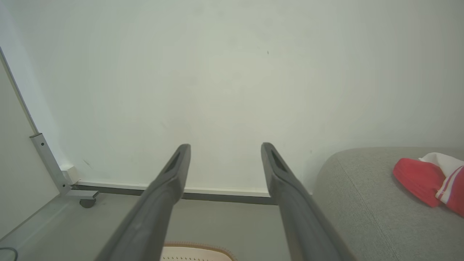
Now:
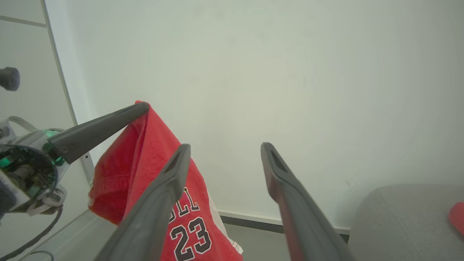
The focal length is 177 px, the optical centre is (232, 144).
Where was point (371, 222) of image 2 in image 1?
[328, 183]
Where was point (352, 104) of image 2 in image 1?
[313, 75]
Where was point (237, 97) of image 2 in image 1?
[202, 70]
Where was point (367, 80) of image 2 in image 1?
[327, 50]
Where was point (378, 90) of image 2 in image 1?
[336, 60]
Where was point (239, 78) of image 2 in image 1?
[202, 49]
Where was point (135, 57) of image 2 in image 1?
[83, 27]
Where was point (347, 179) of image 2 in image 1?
[310, 148]
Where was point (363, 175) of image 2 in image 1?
[324, 143]
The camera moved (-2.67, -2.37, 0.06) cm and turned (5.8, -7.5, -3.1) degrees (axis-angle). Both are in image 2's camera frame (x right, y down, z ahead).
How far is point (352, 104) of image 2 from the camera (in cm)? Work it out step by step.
Same point in image 1: (313, 75)
Lens distortion: small
Corrected for the turn = (313, 75) rotated by (-5.8, 7.5, 3.1) degrees = (343, 96)
Shift in x = 343 − 352 = -9 px, too small to triangulate
Depth ≈ 49.7 cm
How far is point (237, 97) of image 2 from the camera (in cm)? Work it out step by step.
Same point in image 1: (202, 70)
Lens distortion: small
Corrected for the turn = (202, 70) rotated by (-5.8, 7.5, 3.1) degrees = (229, 90)
Shift in x = 229 − 237 = -8 px, too small to triangulate
Depth ≈ 59.1 cm
